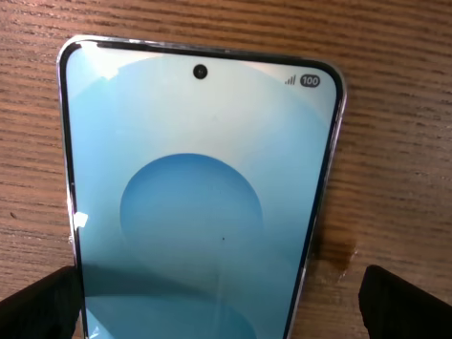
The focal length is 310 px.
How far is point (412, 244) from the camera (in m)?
0.10
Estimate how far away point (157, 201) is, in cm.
9.3
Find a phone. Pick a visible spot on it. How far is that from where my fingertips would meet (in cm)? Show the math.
Where the fingertips would meet: pixel (220, 282), depth ≈ 9.5 cm
Phone: pixel (202, 124), depth ≈ 8.5 cm
Ahead = object depth − fingertip depth = 8.5 − 9.5 = -1.0 cm
Right of the fingertips ≈ -0.5 cm
Down from the fingertips ≈ -4.7 cm
Total distance = √(ahead² + right² + down²) = √((-1.0)² + (-0.5)² + (-4.7)²) = 4.8 cm
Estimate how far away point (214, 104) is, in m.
0.08
